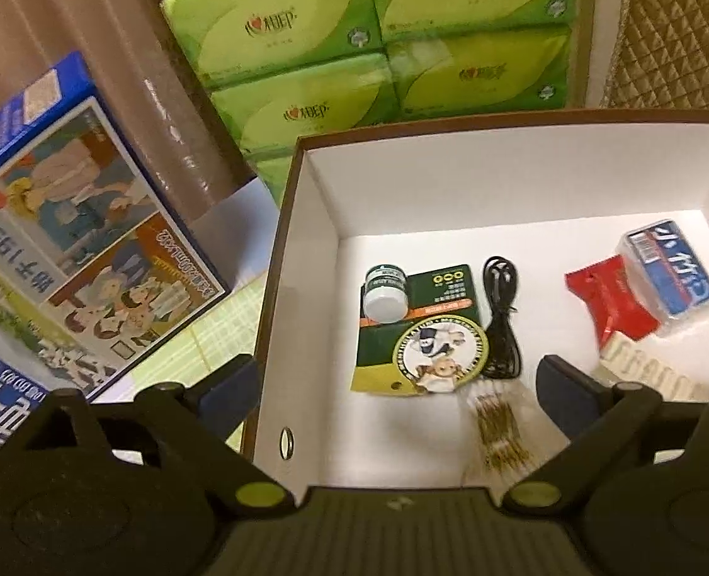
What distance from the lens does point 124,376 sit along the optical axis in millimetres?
394

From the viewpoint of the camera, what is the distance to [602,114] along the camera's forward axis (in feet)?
0.92

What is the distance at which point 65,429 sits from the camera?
0.273 feet

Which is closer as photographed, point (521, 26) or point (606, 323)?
point (521, 26)

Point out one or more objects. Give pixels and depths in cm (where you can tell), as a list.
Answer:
- red snack packet (609, 306): 30.2 cm
- black cable (502, 319)
- green card pack (426, 338): 33.5 cm
- small white bottle (386, 291): 33.9 cm
- blue-and-white pack (669, 278): 29.2 cm
- blue picture carton (43, 250): 27.2 cm

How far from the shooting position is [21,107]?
243mm

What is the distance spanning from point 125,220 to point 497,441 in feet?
0.95

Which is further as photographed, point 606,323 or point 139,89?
point 139,89

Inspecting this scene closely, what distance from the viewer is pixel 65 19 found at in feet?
2.79

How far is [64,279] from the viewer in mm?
297

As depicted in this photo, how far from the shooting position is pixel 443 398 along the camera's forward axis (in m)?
0.32

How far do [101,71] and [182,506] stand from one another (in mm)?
1271

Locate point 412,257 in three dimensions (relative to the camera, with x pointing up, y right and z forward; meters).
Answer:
(0.026, 0.048, 0.394)

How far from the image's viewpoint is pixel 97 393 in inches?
15.08

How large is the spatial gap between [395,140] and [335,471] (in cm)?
23.7

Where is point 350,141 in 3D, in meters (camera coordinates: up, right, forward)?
(0.105, -0.004, 0.327)

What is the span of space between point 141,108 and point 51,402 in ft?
4.15

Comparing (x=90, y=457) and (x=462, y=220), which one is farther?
(x=462, y=220)
